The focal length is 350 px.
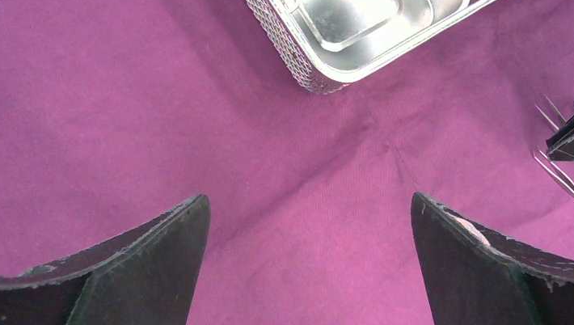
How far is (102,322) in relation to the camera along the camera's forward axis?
0.250 feet

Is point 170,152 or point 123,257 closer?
point 123,257

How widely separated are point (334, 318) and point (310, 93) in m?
0.189

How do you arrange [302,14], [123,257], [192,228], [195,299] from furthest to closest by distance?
[302,14] > [195,299] > [192,228] > [123,257]

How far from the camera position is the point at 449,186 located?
311mm

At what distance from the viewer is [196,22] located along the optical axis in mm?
291

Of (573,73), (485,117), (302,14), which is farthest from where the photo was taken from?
(573,73)

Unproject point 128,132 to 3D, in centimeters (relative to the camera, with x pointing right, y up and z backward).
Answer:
(-11.9, 2.3, -27.4)

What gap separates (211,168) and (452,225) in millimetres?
210

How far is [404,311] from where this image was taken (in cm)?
29.3

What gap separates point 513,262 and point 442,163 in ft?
0.844

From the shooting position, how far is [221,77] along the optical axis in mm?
289

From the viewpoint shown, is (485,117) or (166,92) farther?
(485,117)

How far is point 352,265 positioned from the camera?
0.290m

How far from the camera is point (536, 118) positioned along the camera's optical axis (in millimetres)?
335

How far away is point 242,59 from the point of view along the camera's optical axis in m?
0.293

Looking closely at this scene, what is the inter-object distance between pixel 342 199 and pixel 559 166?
236 millimetres

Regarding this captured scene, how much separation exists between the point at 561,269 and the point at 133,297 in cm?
9.7

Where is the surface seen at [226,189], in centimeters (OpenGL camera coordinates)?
(-4.7, -2.1, -28.1)

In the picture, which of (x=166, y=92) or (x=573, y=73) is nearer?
(x=166, y=92)

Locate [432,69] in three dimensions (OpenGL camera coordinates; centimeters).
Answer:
(13.9, 8.9, -32.1)

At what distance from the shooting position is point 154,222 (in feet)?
0.371

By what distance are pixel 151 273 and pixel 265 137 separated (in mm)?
200
